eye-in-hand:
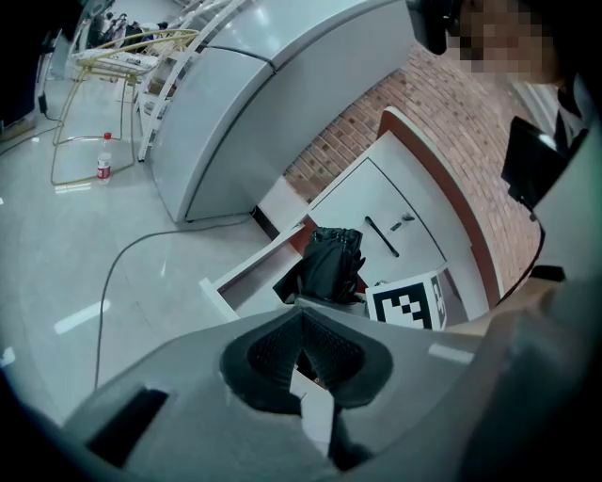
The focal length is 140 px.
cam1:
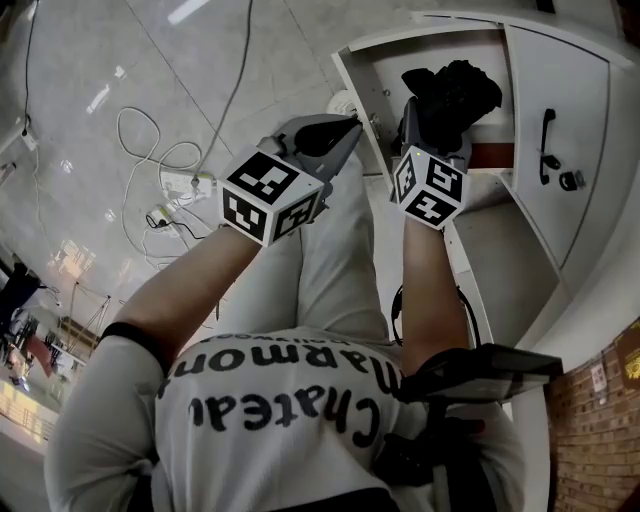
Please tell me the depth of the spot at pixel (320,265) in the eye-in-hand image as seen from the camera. 18.9 cm
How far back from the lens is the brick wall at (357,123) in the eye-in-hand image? 68.3 cm
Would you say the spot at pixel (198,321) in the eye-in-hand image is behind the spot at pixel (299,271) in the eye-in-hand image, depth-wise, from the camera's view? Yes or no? Yes
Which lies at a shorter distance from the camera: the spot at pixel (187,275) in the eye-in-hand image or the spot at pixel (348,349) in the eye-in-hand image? The spot at pixel (348,349) in the eye-in-hand image
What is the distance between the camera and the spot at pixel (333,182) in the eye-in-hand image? 30.7 cm
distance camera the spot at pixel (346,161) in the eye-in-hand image 76.6 cm
